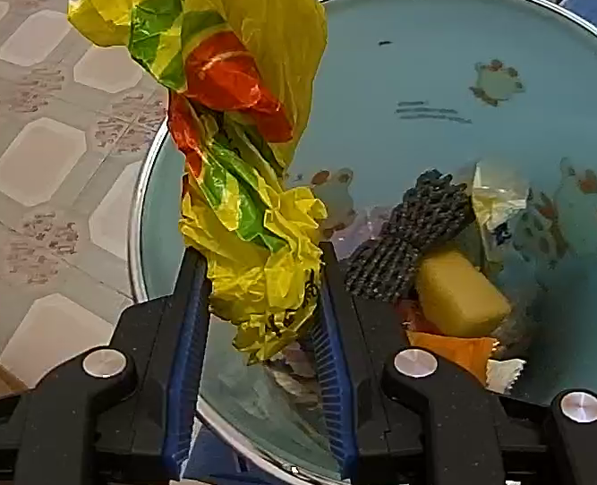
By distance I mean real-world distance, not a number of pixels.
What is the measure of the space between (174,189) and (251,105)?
0.393 feet

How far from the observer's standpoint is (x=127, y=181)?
0.957m

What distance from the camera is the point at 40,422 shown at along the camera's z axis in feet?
0.214

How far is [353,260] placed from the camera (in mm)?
281

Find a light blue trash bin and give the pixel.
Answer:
(445, 46)

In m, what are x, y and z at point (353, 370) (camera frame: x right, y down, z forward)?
(0.009, 0.020, 0.084)

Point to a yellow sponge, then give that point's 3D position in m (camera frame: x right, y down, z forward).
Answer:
(463, 296), at (0.083, 0.030, 0.271)

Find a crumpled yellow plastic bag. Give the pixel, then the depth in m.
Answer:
[221, 90], 0.104 m

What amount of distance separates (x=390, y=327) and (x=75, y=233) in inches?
36.25

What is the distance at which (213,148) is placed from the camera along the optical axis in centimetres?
10.9

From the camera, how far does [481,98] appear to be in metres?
0.280

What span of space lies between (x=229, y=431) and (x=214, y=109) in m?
0.099

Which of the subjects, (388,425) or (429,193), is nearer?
(388,425)

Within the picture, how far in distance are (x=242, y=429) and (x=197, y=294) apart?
3.06 inches

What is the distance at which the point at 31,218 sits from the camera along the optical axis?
37.31 inches

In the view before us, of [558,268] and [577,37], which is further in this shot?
[558,268]

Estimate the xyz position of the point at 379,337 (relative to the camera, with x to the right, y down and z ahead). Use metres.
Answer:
(0.014, 0.016, 0.091)

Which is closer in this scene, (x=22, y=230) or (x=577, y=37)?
(x=577, y=37)

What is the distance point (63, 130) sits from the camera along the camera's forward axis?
1038 mm

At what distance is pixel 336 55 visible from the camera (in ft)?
0.863
